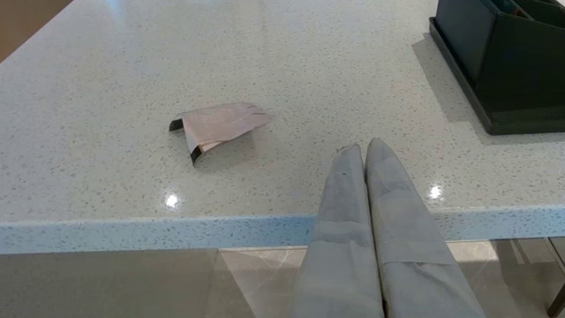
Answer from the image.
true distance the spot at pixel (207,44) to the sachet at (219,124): 210 millimetres.
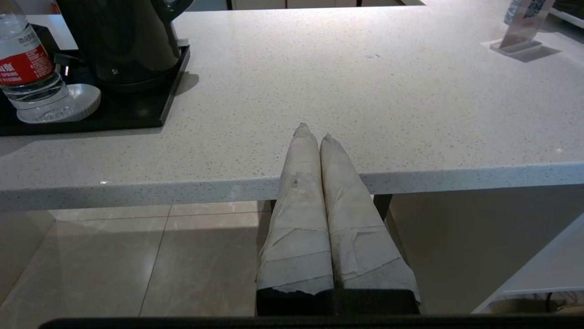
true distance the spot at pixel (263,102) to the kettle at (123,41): 210 millimetres.
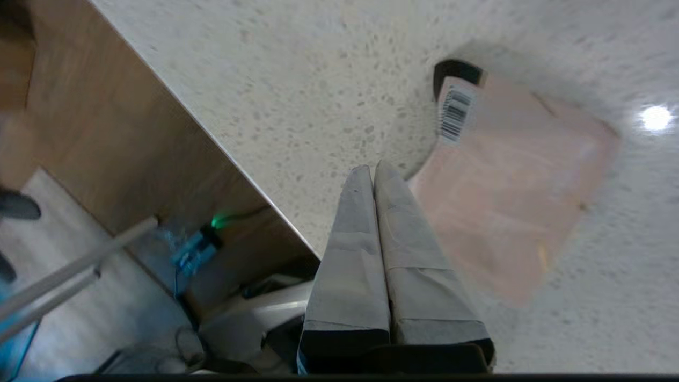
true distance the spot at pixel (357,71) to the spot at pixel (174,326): 1469 millimetres.
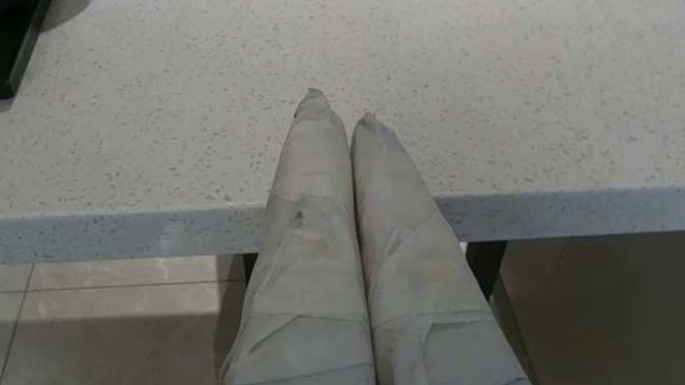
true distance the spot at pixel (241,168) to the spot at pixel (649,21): 325 millimetres.
